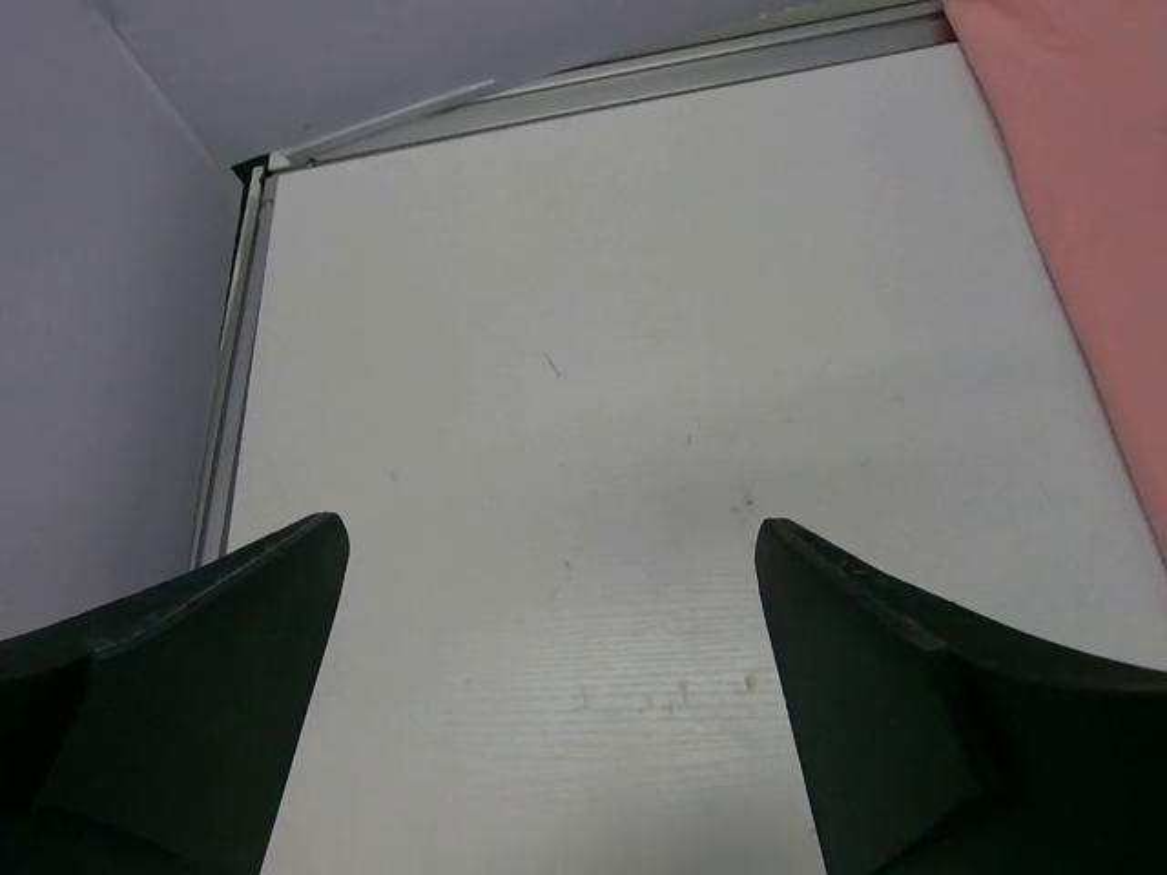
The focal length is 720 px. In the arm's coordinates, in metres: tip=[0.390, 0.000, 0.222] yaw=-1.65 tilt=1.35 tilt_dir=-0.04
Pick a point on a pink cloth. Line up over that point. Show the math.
Pink cloth: pixel (1071, 72)
Where the gripper would land: (644, 679)
Error right in the image ≈ 0.256 m
Error up in the image ≈ 0.320 m
Image right, in the arm's axes = (cos(yaw), sin(yaw)) = (cos(-1.65), sin(-1.65)) = (-0.079, -0.997)
Image up, in the arm's axes = (-sin(yaw), cos(yaw)) = (0.997, -0.079)
Move = error right × image right + error up × image up = 0.256 × (-0.079, -0.997) + 0.320 × (0.997, -0.079) = (0.299, -0.281) m
Goal = tip + move = (0.390, 0.000) + (0.299, -0.281) = (0.689, -0.281) m
Distance to move = √(0.299² + (-0.281)²) = 0.410 m
Already lined up (within 0.02 m)? 0.410 ≥ 0.02, so no
